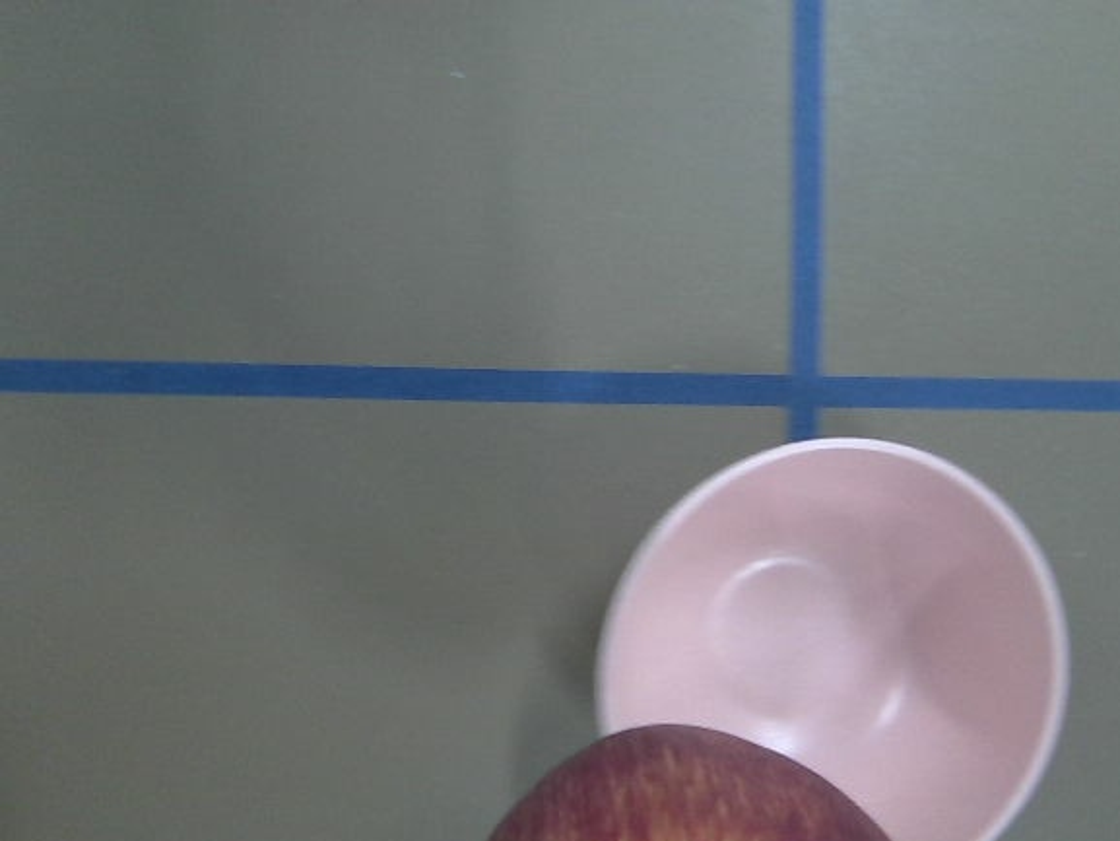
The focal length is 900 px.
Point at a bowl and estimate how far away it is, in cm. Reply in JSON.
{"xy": [843, 606], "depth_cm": 27.2}
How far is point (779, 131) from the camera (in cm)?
28.1
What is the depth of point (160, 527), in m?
0.272
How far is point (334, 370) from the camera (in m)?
0.274
